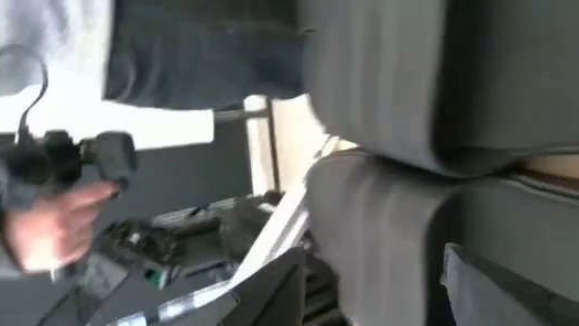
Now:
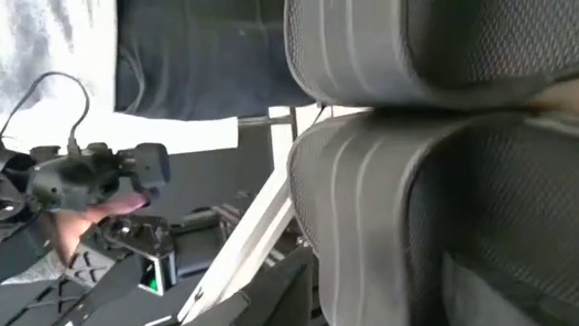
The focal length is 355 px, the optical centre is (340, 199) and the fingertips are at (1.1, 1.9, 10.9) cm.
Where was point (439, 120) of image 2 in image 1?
[445, 183]
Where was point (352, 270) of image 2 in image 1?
[375, 281]
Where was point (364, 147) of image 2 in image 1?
[385, 190]
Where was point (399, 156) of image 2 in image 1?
[415, 207]
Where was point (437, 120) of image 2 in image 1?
[443, 183]
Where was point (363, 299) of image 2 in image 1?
[384, 306]
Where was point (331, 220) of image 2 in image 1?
[355, 243]
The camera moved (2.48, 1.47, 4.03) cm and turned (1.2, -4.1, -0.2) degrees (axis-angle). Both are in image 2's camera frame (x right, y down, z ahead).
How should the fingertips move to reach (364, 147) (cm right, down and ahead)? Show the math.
Match in image 1: (385, 190)
Lens distortion: small
Corrected for the turn = (385, 190) rotated by (-1.2, 4.1, 0.2) degrees = (411, 198)
Parallax in y = 198 - 147 = 51 px
Pixels from centre = 198 - 199 = -1 px
Depth = (focal length * move down - pixels from centre * move ahead) / parallax = (355 * 1.47 - (-1) * 4.03) / 51 = (521.85 - (-4.03)) / 51 = 525.88 / 51 = 10.3 cm
Right of the camera = (x - centre x) * depth / focal length = (364 - 340) * 10.3 / 355 = 0.7 cm
Down from the camera = (y - centre y) * depth / focal length = (147 - 199) * 10.3 / 355 = -1.5 cm
Offset = (right, down, depth) - fingertips = (0.7, -1.5, 10.3) - (1.1, 1.9, 10.9) = (-0.4, -3.4, -0.6) cm
Is that point where the fingertips would close? no
